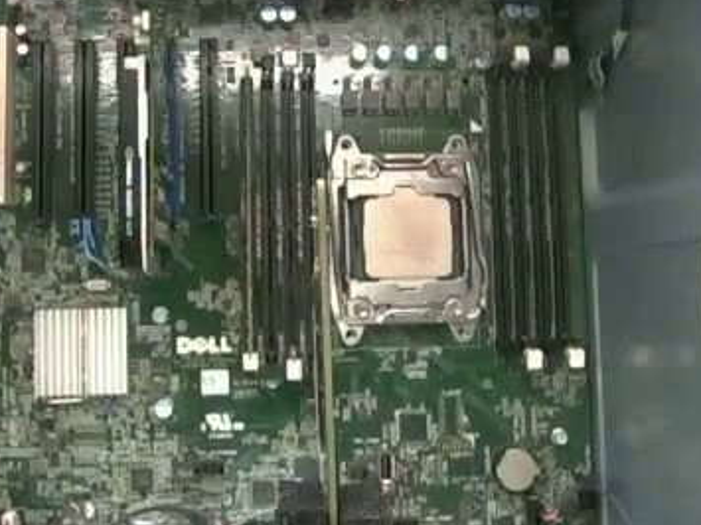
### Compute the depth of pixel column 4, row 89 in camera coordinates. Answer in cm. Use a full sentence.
In this image, the depth of pixel column 4, row 89 is roughly 35.5 cm.

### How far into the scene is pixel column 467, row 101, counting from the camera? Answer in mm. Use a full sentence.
Along the camera's viewing axis, pixel column 467, row 101 is 401 mm out.

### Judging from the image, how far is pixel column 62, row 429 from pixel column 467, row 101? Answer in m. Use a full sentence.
The vector from pixel column 62, row 429 to pixel column 467, row 101 has a length of 0.258 m.

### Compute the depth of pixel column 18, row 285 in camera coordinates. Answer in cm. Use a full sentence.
The z-distance from the camera to pixel column 18, row 285 is 36.9 cm.

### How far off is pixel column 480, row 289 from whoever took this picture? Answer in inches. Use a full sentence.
Along the camera's viewing axis, pixel column 480, row 289 is 15.6 in out.

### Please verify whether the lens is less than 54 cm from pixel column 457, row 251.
Yes.

